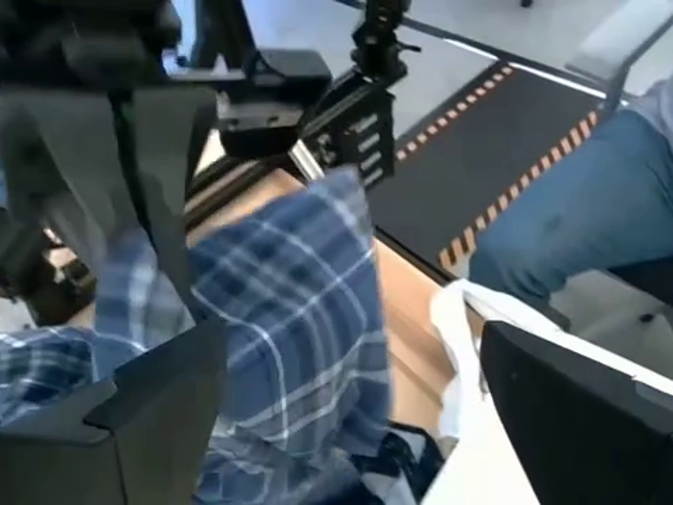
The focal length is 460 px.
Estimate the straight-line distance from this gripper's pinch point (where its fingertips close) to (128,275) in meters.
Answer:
0.07

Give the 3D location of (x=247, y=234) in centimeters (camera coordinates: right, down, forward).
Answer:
(-3.1, -0.6, 15.5)

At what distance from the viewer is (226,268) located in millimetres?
152

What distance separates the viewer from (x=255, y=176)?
0.67 m

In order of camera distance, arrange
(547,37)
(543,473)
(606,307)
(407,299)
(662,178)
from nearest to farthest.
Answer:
(543,473) → (407,299) → (662,178) → (606,307) → (547,37)

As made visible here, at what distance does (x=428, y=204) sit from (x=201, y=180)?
96.0cm

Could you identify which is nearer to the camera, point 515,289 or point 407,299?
point 407,299

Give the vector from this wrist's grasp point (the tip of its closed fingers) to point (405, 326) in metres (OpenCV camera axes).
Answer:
(0.072, 0.061, 0.396)

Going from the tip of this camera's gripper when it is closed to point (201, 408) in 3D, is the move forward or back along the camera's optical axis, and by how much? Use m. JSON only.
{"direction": "back", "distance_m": 0.025}

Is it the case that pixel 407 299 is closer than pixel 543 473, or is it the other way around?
pixel 543 473

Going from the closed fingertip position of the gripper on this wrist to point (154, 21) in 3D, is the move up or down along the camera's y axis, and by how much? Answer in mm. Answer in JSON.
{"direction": "up", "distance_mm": 101}

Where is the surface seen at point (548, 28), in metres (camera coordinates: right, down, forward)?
(0.911, -0.963, 2.001)

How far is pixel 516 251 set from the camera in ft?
2.52

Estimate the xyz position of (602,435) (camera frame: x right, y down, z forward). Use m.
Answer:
(0.039, 0.027, 0.069)

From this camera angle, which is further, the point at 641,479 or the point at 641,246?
the point at 641,246

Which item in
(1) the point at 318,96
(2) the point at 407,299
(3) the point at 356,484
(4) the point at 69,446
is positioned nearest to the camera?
(4) the point at 69,446

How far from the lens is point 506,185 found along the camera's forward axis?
147.8 cm

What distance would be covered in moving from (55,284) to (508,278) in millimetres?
686

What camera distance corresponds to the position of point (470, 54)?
2000 millimetres

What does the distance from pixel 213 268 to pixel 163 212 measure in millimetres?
25

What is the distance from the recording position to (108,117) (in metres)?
0.14

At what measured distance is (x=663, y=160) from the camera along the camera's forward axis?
0.74 m

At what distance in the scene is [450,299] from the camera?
0.47m

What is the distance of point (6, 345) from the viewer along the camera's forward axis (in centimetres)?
32.2

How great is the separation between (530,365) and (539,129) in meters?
1.72

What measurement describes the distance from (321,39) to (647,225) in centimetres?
200.0

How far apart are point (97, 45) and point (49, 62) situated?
1.5 centimetres
